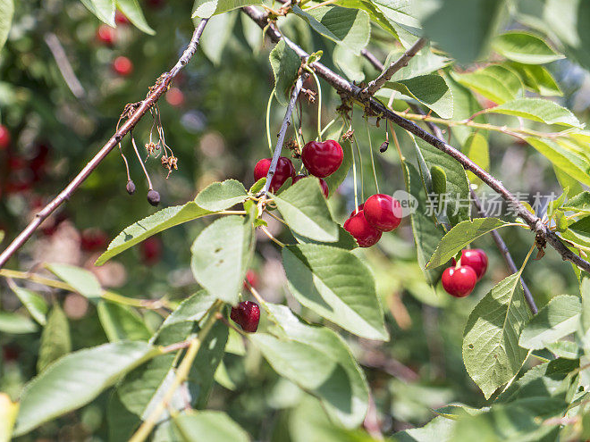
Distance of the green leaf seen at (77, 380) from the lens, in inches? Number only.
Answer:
12.1
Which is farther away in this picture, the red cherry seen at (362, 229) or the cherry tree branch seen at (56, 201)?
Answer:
red cherry
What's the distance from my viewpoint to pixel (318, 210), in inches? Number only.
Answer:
12.8
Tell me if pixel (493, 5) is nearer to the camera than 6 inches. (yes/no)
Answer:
No.
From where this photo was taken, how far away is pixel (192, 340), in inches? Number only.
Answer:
13.1
